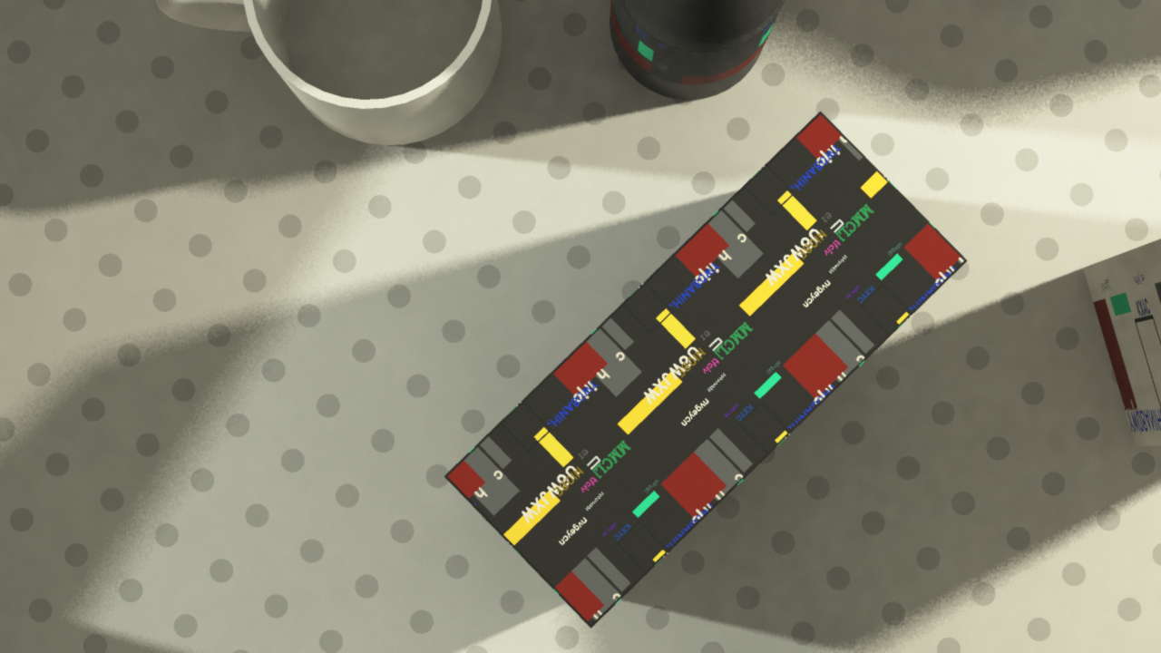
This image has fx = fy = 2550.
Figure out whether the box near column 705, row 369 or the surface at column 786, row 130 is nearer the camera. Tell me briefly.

The box near column 705, row 369 is closer.

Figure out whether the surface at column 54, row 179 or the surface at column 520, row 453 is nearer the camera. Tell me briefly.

The surface at column 520, row 453 is closer.

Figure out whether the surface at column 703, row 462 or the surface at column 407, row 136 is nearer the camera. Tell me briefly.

The surface at column 703, row 462 is closer.

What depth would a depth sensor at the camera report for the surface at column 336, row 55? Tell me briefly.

It's roughly 96.2 cm from the lens.

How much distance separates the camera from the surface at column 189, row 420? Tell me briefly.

Close to 95.9 cm.

